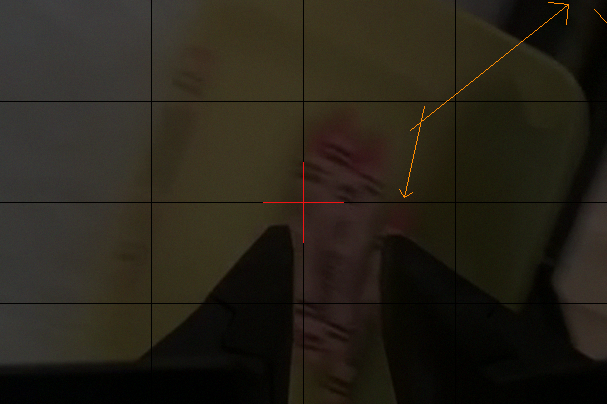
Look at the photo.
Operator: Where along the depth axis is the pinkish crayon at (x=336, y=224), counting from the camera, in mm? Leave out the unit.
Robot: 216
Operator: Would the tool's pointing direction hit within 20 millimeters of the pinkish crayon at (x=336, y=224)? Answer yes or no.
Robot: No.
